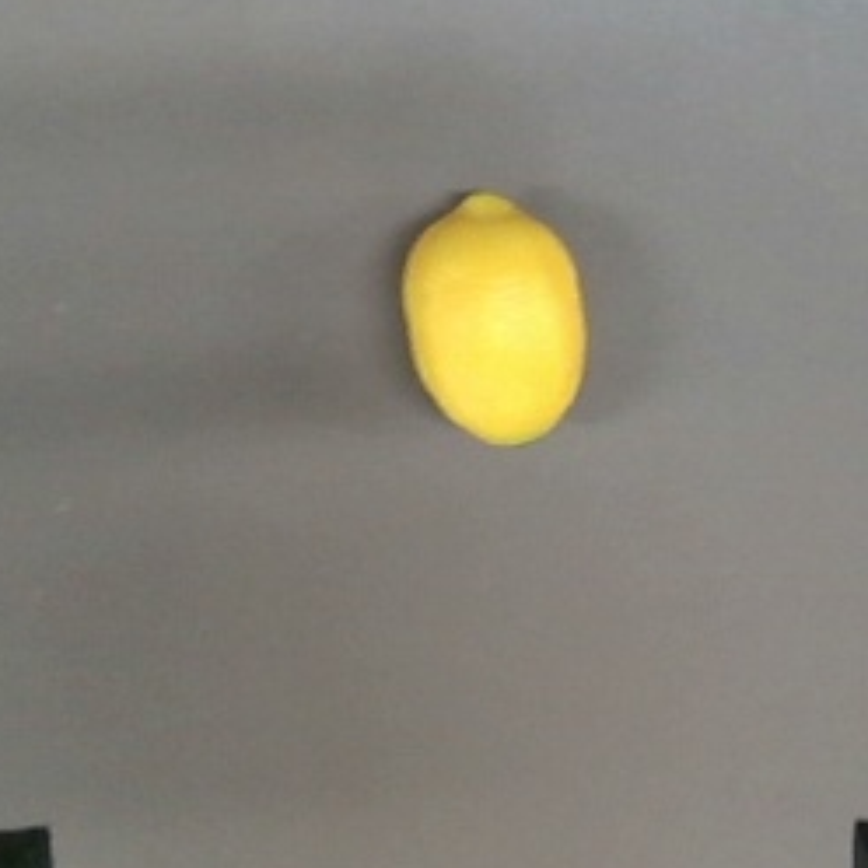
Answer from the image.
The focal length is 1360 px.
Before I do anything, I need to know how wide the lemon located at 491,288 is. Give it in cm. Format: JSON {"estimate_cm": 6.0}
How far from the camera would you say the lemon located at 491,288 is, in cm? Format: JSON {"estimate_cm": 46.2}
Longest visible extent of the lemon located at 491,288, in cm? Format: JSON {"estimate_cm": 8.9}
